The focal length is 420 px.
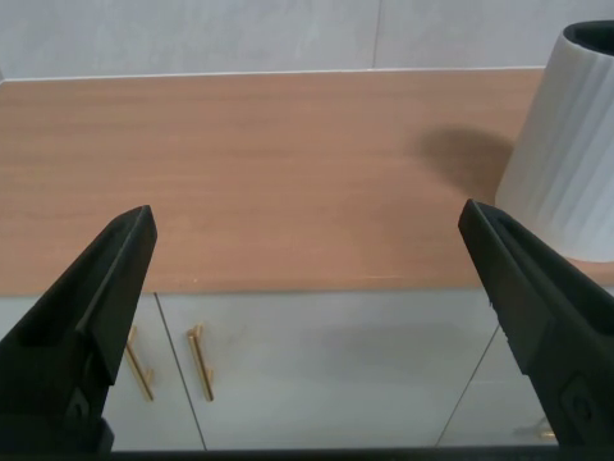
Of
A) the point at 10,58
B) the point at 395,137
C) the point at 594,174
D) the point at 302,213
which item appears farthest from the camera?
the point at 10,58

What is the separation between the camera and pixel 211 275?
0.403 meters

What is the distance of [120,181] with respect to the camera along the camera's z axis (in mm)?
534

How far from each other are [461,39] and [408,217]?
56.7 cm

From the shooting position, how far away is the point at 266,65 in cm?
86.8

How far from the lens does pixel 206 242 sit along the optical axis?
443 mm

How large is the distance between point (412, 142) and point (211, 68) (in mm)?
469

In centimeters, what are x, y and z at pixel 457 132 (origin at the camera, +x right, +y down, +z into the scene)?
(23.9, -15.7, 67.6)

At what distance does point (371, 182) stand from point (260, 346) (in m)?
0.254

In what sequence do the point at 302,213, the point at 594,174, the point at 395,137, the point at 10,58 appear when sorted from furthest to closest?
1. the point at 10,58
2. the point at 395,137
3. the point at 302,213
4. the point at 594,174

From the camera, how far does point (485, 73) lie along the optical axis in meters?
0.912

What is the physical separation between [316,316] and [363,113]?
0.415 metres

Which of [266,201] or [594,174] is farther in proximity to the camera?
[266,201]

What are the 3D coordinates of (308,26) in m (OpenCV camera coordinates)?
(0.003, -0.407, 0.824)

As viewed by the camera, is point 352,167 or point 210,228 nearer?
point 210,228

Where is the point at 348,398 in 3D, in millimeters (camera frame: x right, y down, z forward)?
(61, 248, 609)

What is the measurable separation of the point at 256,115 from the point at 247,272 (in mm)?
384

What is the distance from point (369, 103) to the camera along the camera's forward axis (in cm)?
76.8

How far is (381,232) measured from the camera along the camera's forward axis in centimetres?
47.0

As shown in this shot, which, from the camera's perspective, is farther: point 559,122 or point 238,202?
point 238,202

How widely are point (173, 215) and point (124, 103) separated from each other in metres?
0.391

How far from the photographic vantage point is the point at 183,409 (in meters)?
0.593

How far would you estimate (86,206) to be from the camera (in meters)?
0.486
